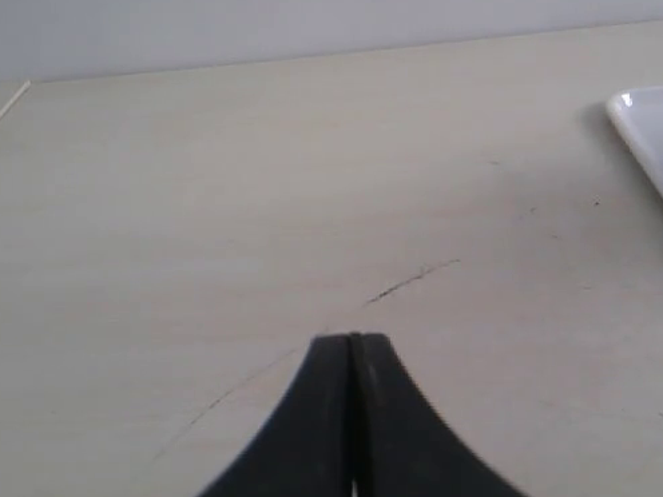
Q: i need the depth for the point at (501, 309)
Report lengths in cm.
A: 36.1 centimetres
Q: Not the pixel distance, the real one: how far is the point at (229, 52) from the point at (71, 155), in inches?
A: 7.9 inches
